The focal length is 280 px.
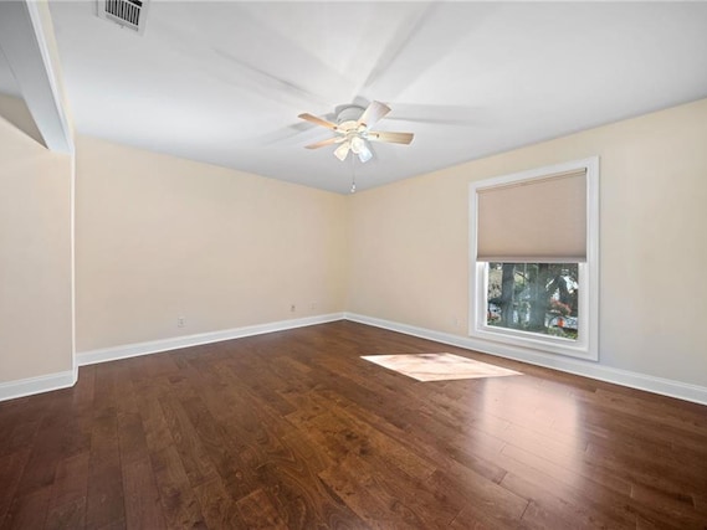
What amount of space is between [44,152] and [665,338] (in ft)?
18.2

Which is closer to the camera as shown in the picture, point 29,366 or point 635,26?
point 635,26

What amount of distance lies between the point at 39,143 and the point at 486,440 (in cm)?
418

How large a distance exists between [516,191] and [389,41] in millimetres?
2397

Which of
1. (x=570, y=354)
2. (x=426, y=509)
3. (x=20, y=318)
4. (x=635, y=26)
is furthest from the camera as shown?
(x=570, y=354)

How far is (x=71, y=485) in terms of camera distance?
1.47 m

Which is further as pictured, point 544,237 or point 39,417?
point 544,237

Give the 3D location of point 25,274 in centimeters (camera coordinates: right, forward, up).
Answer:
(-275, 240, -8)

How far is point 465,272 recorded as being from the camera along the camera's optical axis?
377cm

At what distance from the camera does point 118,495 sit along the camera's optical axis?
4.63 feet

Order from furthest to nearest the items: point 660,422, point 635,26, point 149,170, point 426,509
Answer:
point 149,170
point 660,422
point 635,26
point 426,509

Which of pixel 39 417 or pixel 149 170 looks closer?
pixel 39 417

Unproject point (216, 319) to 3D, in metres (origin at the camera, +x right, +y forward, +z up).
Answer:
(-1.93, 4.02, -0.78)

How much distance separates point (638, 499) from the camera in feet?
4.50

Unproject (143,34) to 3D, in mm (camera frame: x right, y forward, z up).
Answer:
(-1240, 1684, 1367)

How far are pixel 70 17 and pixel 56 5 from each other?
7cm

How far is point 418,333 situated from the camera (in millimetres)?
4293

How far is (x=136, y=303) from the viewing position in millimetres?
3418

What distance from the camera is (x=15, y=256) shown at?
2.36 meters

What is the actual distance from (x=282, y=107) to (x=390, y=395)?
2.64 m

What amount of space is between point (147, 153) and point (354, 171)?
2.62 m

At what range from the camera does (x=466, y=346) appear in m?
3.71

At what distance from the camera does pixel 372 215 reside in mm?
5090
